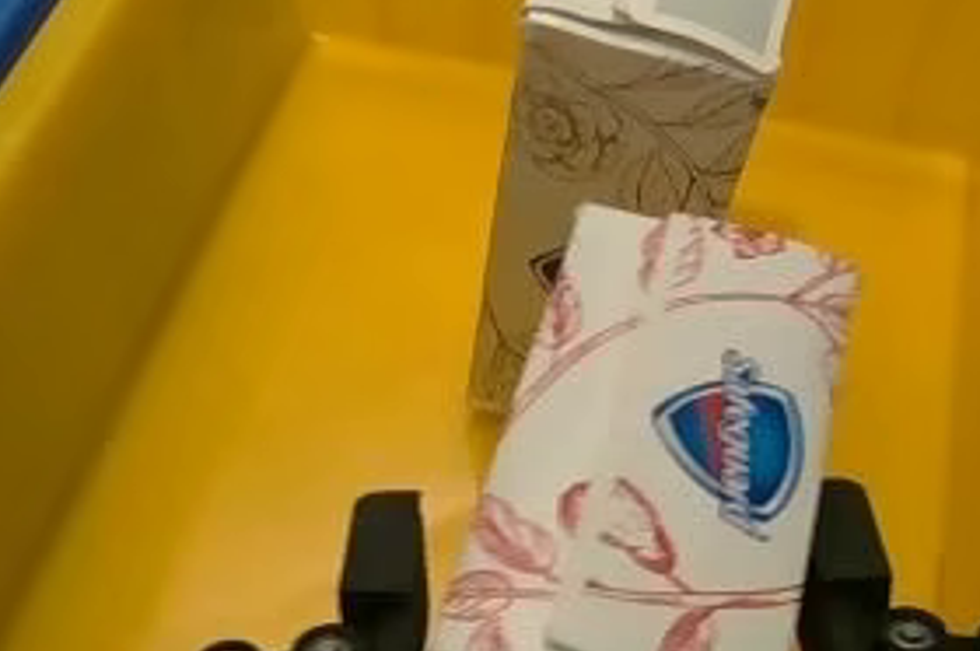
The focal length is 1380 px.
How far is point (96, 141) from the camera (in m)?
0.23
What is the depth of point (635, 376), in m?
0.15
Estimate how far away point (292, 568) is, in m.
0.25
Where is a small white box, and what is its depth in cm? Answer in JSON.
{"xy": [659, 1], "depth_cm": 18.5}
